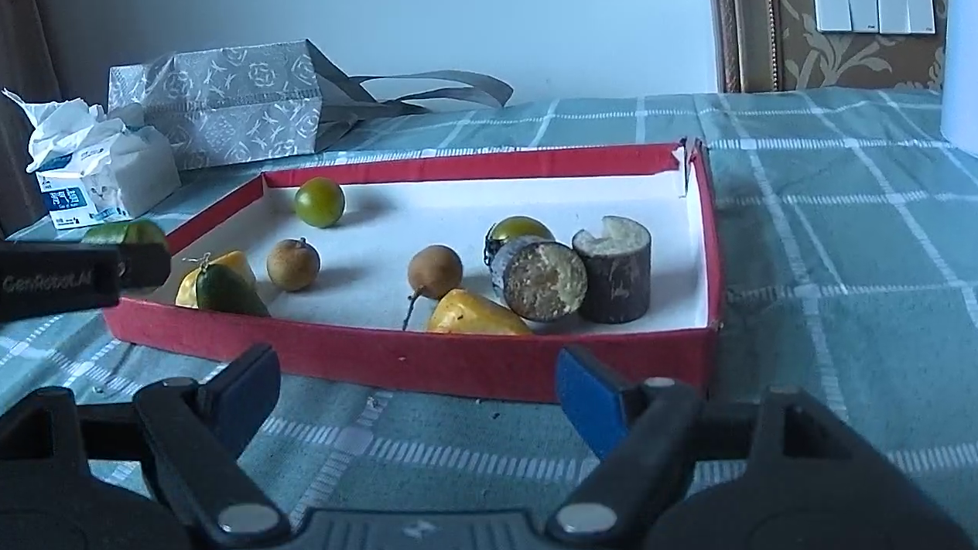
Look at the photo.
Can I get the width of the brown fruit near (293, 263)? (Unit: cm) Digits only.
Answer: 3.0
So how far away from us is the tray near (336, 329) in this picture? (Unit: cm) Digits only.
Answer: 21.8
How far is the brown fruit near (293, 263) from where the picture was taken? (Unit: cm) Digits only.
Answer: 31.0
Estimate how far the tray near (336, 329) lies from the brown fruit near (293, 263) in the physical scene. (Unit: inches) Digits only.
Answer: 4.0
